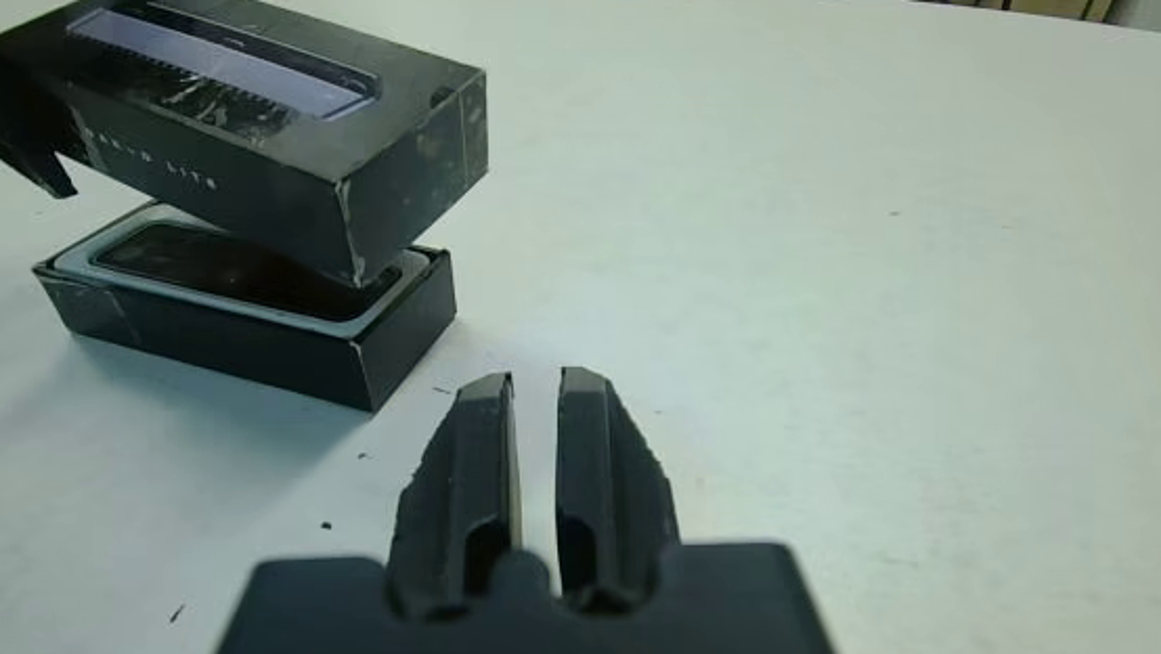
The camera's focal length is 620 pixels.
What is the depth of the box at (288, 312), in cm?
17.0
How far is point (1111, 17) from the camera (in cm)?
184.0
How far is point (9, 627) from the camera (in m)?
0.117
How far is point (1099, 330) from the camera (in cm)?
18.2
